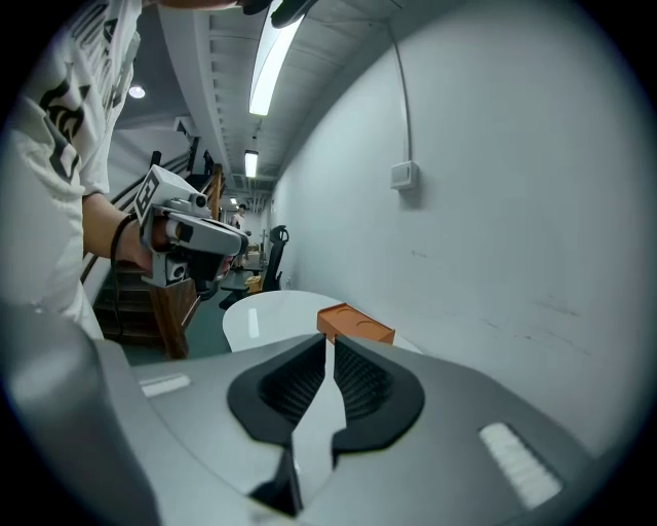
<question>depth of the surface at (269, 146)
(in centimetres) A rough figure will do. Tell me briefly.</question>
<answer>Roughly 243 cm.</answer>
<question>At which pixel can you see the orange box, and how far away, in centimetres? Write 'unknown' for anything that's not in the picture.</question>
<answer>(355, 326), 50 cm</answer>
<question>Camera distance of the surface at (448, 243) (centimetres)? A rough figure will do. Tell me briefly.</question>
<answer>Roughly 40 cm.</answer>
